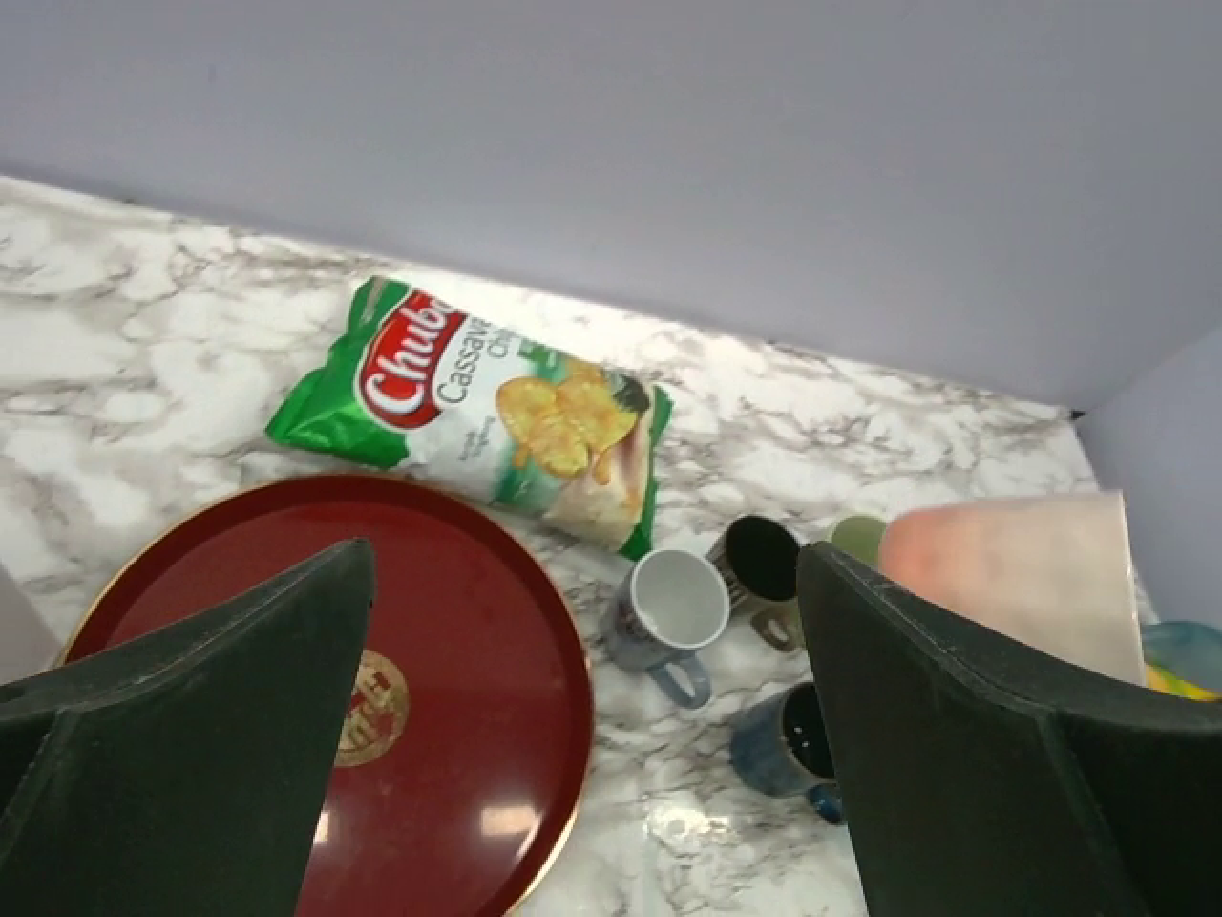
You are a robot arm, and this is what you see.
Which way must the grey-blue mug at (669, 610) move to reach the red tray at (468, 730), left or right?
Left.
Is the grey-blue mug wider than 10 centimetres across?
No.
